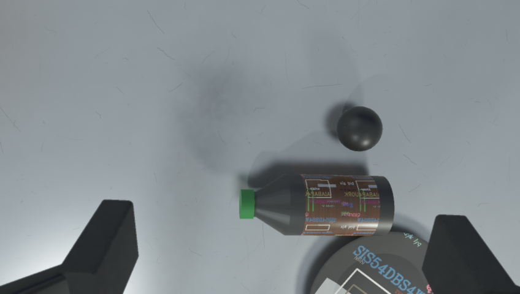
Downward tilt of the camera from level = 77 degrees
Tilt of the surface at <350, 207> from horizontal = 14 degrees
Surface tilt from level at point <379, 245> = 19 degrees
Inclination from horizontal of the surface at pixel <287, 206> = 35 degrees
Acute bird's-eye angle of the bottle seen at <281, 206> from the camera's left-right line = 3 degrees
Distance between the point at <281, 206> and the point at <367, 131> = 111 millimetres
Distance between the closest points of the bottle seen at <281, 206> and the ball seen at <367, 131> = 26 millimetres
